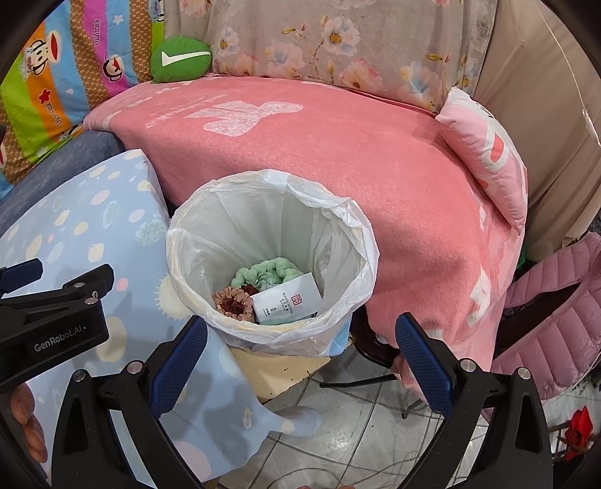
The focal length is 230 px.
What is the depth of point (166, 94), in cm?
63.0
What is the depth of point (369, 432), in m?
0.702
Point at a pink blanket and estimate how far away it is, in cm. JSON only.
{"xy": [319, 150], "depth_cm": 38.3}
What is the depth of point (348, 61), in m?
0.664
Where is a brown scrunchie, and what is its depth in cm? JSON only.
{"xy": [233, 302], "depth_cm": 36.6}
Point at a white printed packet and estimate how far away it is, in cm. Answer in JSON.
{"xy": [291, 301], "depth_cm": 38.3}
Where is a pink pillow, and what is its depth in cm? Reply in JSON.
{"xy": [484, 158], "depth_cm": 39.6}
